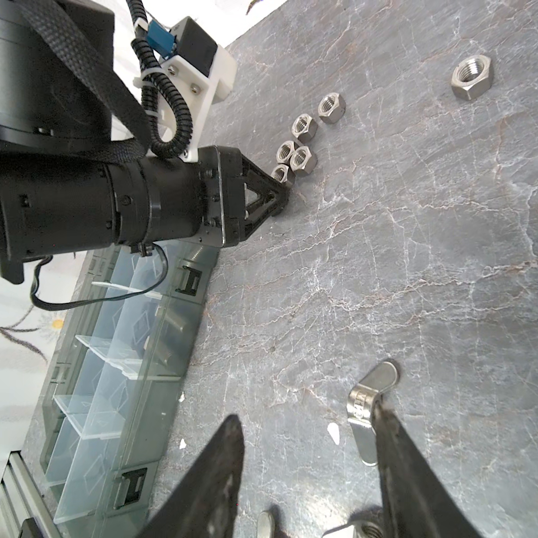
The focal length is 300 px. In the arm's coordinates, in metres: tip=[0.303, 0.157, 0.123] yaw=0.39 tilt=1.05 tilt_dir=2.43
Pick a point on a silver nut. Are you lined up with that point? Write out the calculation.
Silver nut: pixel (474, 71)
Spot straight below the gripper: (427, 417)
Offset right in the image: about 0.070 m
Offset up in the image: about 0.206 m
Image right, in the arm's axes = (cos(yaw), sin(yaw)) = (cos(0.39), sin(0.39)) = (0.925, 0.380)
Image up, in the arm's axes = (-sin(yaw), cos(yaw)) = (-0.380, 0.925)
Move = offset right * image right + offset up * image up = 0.070 * (0.925, 0.380) + 0.206 * (-0.380, 0.925) = (-0.014, 0.217) m
Target = tip + move = (0.303, 0.157) + (-0.014, 0.217) = (0.289, 0.374) m
Length of the move = sqrt((-0.014)^2 + 0.217^2) = 0.217 m
Lined up (within 0.02 m)? 0.217 >= 0.02, so no
